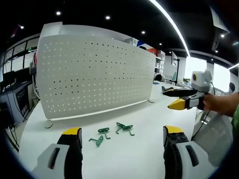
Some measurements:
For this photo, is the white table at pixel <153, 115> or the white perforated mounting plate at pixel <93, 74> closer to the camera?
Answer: the white perforated mounting plate
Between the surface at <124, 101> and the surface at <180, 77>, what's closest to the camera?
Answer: the surface at <124, 101>
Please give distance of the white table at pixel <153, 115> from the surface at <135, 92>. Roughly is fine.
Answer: ~19cm
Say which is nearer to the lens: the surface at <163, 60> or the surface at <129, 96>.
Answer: the surface at <129, 96>
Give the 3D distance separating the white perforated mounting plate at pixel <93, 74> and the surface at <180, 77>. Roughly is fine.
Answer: ~576cm
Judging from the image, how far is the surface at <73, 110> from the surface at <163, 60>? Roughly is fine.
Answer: ~510cm
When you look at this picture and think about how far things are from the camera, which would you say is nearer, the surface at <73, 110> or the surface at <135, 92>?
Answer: the surface at <73, 110>
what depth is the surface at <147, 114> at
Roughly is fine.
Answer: ~41cm
